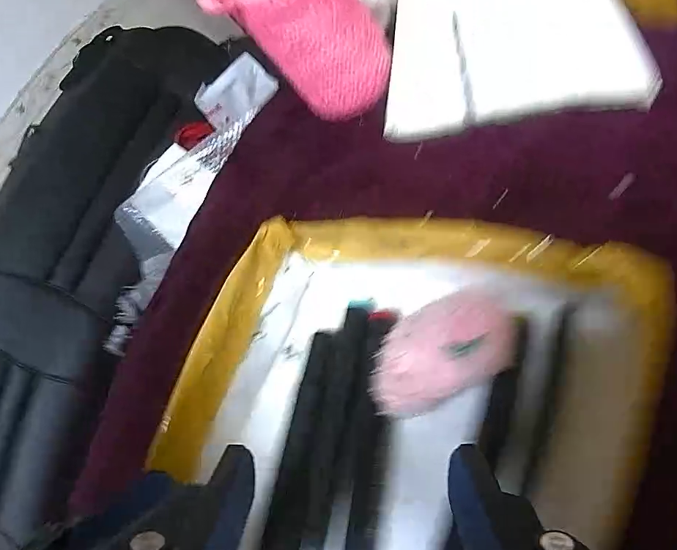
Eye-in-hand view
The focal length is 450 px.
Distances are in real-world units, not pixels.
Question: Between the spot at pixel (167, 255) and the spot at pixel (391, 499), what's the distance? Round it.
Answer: 91 cm

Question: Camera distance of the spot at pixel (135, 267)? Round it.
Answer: 101 cm

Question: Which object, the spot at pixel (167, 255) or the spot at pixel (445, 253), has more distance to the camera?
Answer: the spot at pixel (167, 255)

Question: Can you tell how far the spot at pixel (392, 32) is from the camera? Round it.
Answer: 33 cm

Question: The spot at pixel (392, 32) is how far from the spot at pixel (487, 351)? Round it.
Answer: 29 cm

